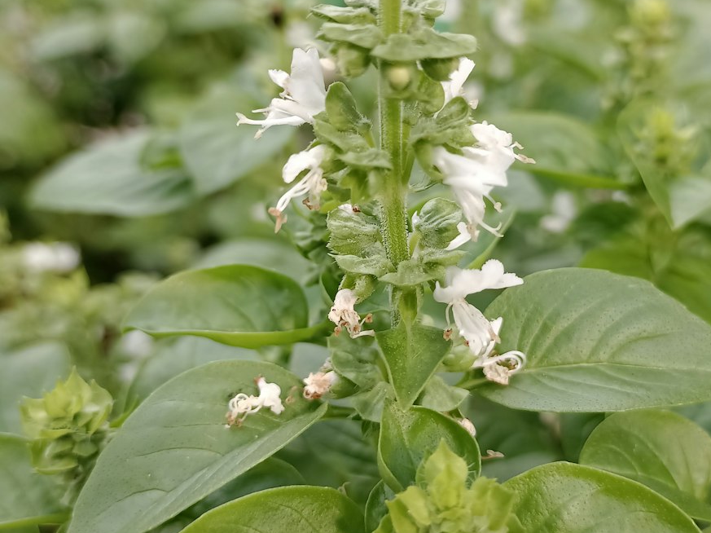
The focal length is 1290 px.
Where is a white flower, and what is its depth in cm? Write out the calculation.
Position in the image: (477, 170)
Endpoints: (470, 238), (493, 124)
Size in pixels = sqrt((493 - 470)^2 + (238 - 124)^2) = 116 px
Physical size ≈ 1.8 cm
Depth = focal length * physical size / size in pixels = 1290 * 1.8 / 116 = 20.0 cm
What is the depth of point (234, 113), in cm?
31.2
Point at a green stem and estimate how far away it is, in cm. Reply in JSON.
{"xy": [393, 107], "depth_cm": 19.3}
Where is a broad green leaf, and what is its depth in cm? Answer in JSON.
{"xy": [611, 345], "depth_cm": 21.3}
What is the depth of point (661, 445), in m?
0.223
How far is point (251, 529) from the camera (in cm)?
19.4
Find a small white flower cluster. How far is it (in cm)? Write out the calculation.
Position in the image: (479, 321)
Endpoints: (466, 270), (502, 385)
Size in pixels = sqrt((502 - 466)^2 + (385 - 270)^2) = 121 px
Physical size ≈ 1.9 cm
Depth = focal length * physical size / size in pixels = 1290 * 1.9 / 121 = 20.3 cm
